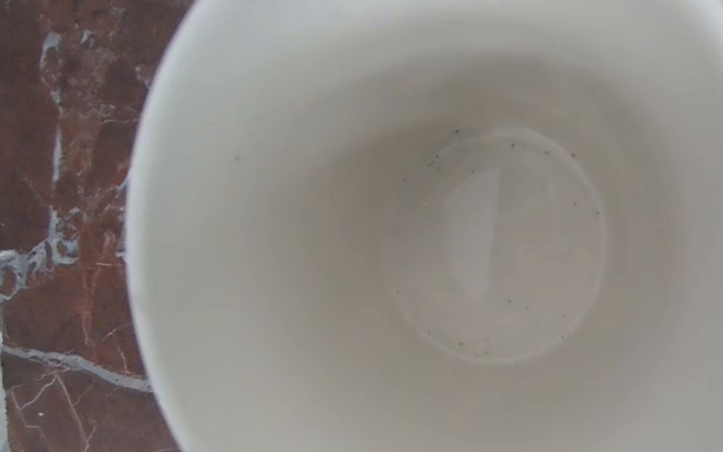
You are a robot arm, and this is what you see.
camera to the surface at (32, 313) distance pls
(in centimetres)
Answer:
22.4
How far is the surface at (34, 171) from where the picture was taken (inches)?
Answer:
8.6
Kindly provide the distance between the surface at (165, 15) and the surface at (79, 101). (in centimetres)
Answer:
5.4
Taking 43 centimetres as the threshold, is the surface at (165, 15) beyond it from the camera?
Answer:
No.
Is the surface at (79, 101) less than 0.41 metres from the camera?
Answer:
Yes.
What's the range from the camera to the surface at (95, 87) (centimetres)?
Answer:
20.2
